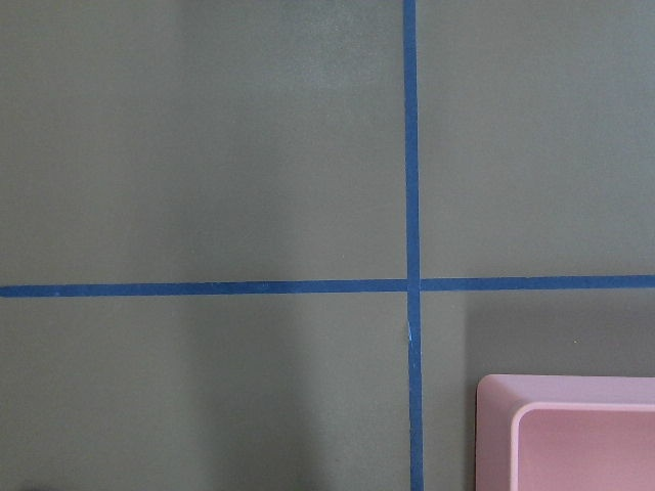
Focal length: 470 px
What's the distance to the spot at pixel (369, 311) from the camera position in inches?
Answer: Estimated at 14.9 inches.
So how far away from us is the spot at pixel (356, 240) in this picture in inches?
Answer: It's 14.9 inches away.
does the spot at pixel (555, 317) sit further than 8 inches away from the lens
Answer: yes
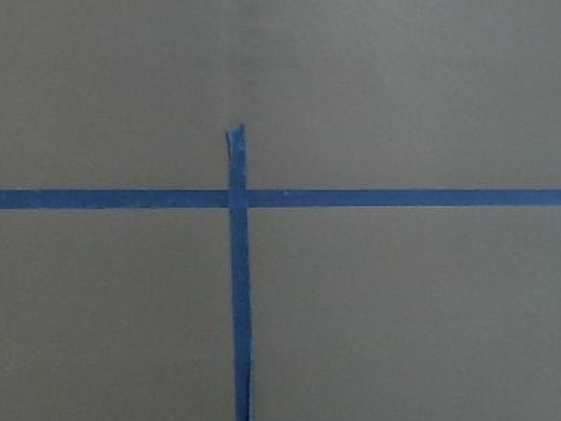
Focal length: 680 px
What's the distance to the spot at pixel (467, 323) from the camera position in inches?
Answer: Estimated at 14.8 inches.
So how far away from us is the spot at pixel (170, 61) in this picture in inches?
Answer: It's 14.7 inches away.
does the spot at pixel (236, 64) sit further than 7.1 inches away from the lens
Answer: yes
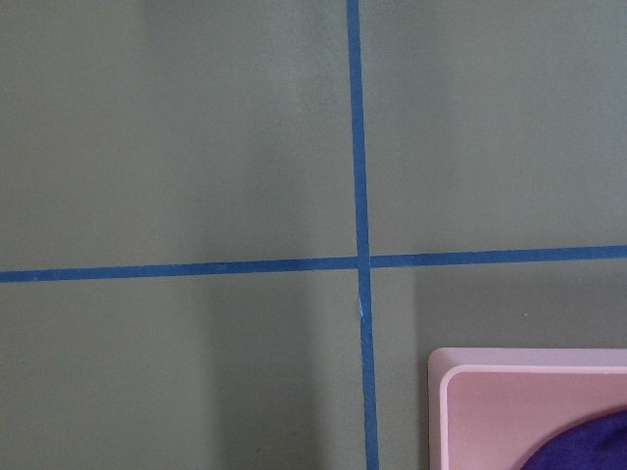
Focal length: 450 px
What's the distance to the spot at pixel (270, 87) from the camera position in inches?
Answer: Estimated at 15.3 inches.
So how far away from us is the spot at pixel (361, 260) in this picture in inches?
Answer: It's 14.8 inches away.
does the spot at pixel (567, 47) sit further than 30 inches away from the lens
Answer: no
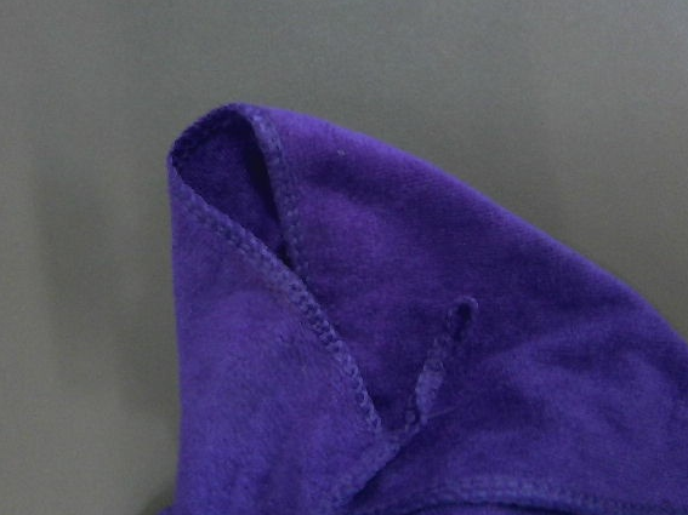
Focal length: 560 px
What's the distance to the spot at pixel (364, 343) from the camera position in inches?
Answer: Estimated at 7.1 inches.
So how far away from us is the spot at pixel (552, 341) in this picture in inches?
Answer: It's 7.3 inches away.
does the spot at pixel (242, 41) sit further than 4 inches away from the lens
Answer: yes
